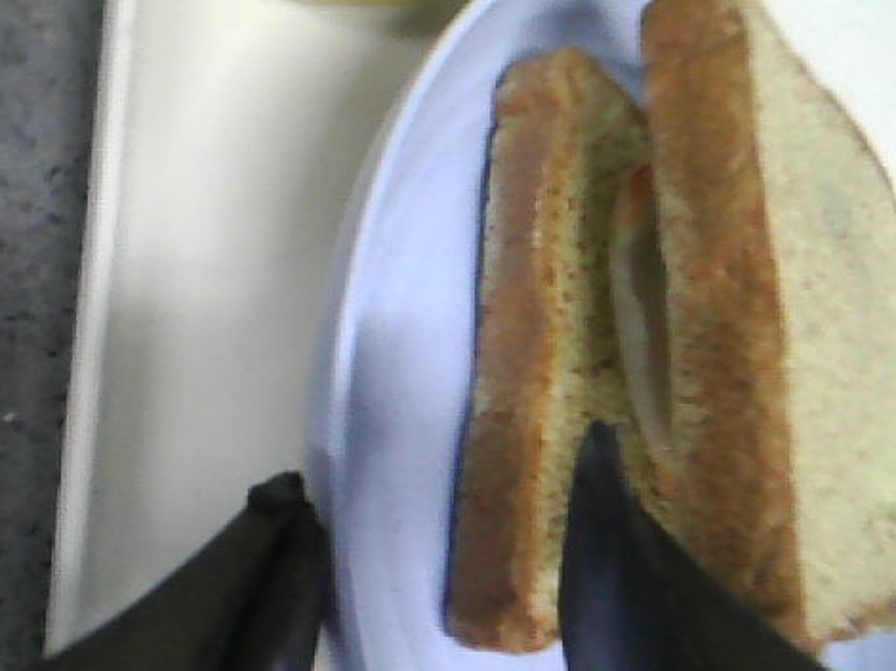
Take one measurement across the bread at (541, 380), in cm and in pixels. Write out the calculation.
Actual span: about 11.1 cm
Edge pixels: (510, 651), (579, 53)
Apparent span = sqrt((579 - 510)^2 + (651 - 53)^2) = 602 px
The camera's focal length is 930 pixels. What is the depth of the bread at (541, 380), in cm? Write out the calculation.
Distance = focal length * actual span / apparent span = 930 * 11.1 / 602 = 17.1 cm
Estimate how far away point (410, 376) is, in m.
0.17
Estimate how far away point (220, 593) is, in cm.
8.8
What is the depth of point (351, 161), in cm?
19.4
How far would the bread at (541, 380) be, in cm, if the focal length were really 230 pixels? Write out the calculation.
Distance = focal length * actual span / apparent span = 230 * 11.1 / 602 = 4.2 cm
